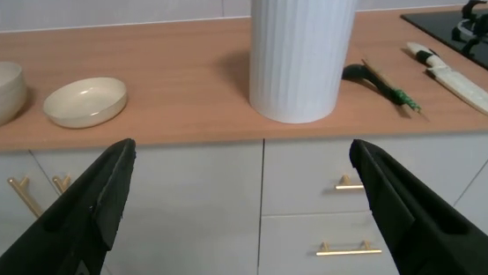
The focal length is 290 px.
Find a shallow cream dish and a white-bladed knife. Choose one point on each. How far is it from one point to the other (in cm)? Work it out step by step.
Shallow cream dish: pixel (86, 100), depth ≈ 49.8 cm
White-bladed knife: pixel (452, 77), depth ≈ 48.9 cm
Gap in the image plane ≈ 63.1 cm
Depth gap = 49.8 − 48.9 = 0.9 cm
Straight-line distance = √(gap in the image plane² + depth gap²) = √(63.1² + 0.9²) = 63.1 cm
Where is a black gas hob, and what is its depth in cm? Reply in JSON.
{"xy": [469, 17], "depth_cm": 66.8}
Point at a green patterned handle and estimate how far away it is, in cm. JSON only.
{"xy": [403, 97], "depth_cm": 43.7}
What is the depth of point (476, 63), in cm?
54.4
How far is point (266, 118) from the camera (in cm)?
44.6
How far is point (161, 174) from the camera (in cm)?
49.9
